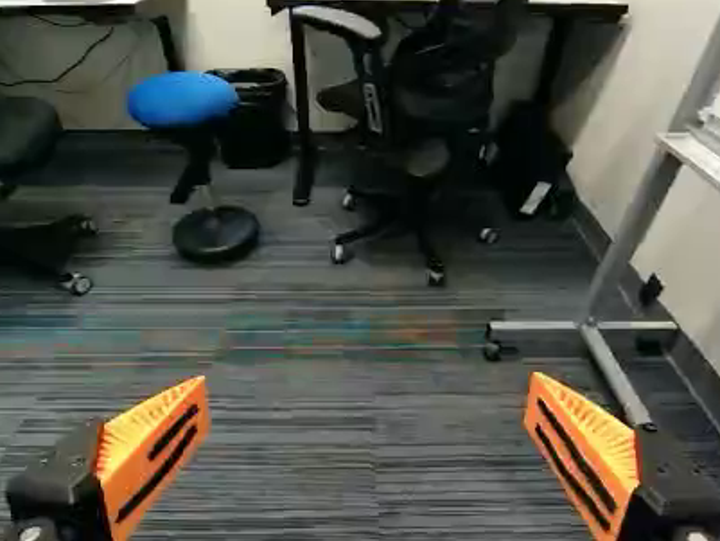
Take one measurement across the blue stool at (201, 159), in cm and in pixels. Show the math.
True span ≈ 61.4 cm
Endpoints: (172, 72), (234, 258)
Span in pixels = √((234 - 172)² + (258 - 72)²) = 196 px
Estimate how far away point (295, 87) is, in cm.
194.8
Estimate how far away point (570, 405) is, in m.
0.149
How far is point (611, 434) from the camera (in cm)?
13.6
